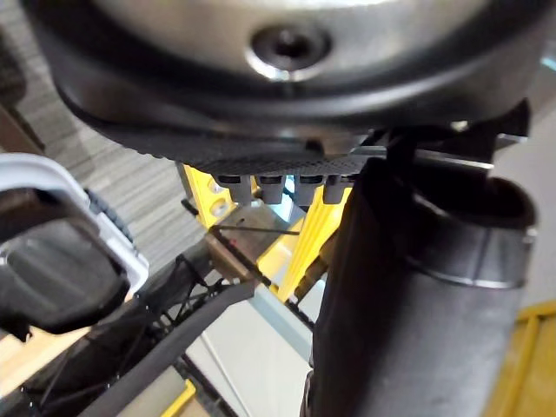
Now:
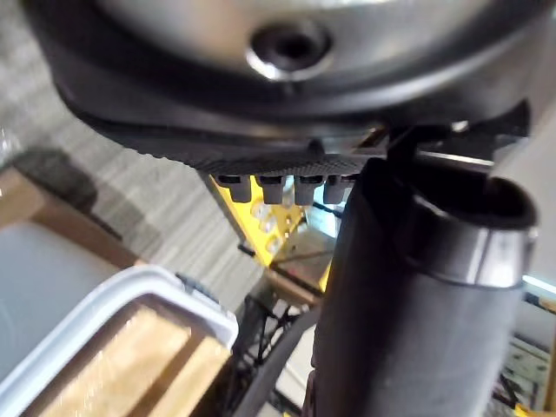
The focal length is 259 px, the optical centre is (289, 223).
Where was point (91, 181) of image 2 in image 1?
[20, 67]
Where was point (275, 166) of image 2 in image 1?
on the gripper
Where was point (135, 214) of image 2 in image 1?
[67, 125]
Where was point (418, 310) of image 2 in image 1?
on the gripper
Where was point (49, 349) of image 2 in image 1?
out of view
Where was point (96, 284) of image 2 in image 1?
out of view
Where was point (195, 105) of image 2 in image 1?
on the gripper
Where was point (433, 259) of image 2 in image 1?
on the gripper
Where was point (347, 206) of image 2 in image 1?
on the gripper
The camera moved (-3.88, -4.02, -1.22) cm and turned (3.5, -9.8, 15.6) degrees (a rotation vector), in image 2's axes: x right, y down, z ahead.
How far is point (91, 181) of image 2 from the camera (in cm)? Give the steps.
In image 1: (20, 67)
Lens distortion: too large to triangulate
Depth ≈ 73.0 cm
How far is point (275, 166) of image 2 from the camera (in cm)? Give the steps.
In image 1: it moves with the camera, so can't triangulate
Depth ≈ 7.5 cm
